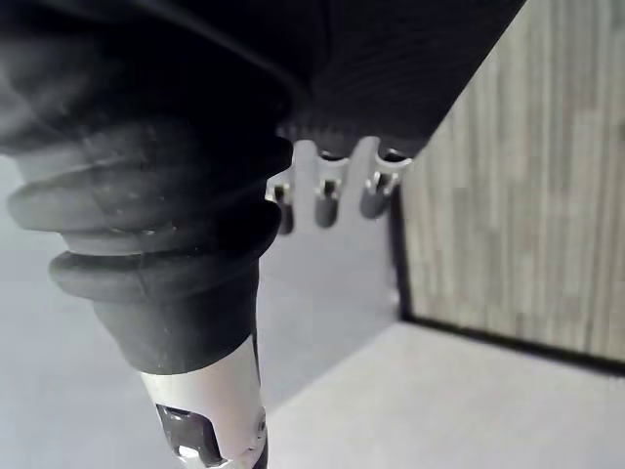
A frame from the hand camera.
depth margin the surface at (x=414, y=177) over the surface at (x=576, y=156): 0.241 m.
camera depth of the surface at (x=44, y=367): 0.400 m.
the surface at (x=386, y=334) vs the surface at (x=421, y=275) closest: The surface at (x=386, y=334).
the surface at (x=478, y=163) distance from lens: 0.653 m.
camera range to the surface at (x=306, y=131): 0.078 m.
